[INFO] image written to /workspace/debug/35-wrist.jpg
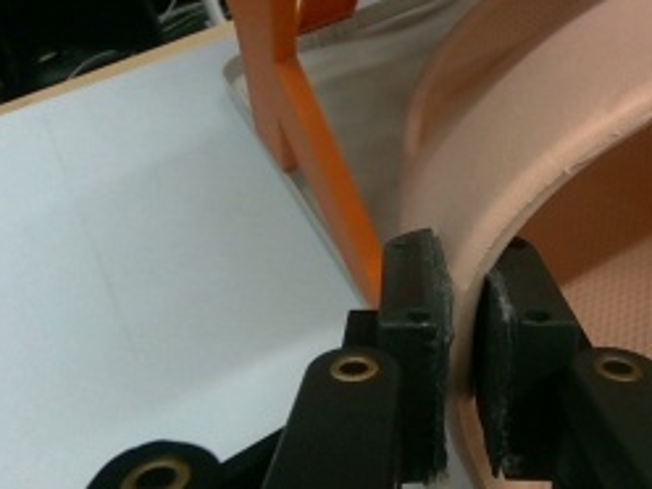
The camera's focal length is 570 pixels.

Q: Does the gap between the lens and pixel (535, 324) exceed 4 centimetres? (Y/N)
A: Y
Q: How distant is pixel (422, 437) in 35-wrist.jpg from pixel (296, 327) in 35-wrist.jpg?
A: 12.7 centimetres
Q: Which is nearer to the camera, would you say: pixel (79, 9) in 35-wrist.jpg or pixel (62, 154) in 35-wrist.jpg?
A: pixel (62, 154) in 35-wrist.jpg
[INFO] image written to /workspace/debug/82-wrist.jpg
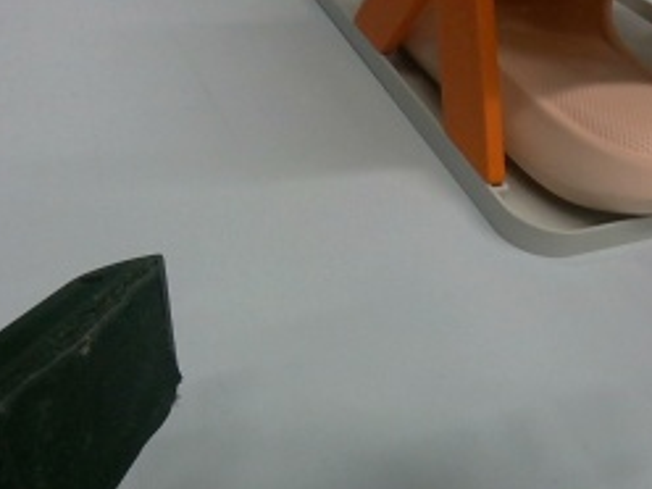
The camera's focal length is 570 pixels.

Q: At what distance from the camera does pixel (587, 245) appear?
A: 19.8 centimetres
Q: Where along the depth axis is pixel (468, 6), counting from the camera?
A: 20.0 centimetres
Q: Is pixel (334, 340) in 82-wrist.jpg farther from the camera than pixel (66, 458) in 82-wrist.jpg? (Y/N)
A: Y
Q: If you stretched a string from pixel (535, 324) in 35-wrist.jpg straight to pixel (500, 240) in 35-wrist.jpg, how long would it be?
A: 2.0 centimetres
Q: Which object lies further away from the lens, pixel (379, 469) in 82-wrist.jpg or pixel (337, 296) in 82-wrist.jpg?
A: pixel (337, 296) in 82-wrist.jpg
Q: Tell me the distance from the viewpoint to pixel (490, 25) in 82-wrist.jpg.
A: 19.7 centimetres
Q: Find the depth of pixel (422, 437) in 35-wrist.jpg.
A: 7.8 centimetres
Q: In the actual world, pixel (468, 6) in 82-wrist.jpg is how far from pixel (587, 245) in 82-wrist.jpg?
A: 9.6 centimetres
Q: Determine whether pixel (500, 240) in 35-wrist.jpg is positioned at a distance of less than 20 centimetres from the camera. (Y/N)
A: Y
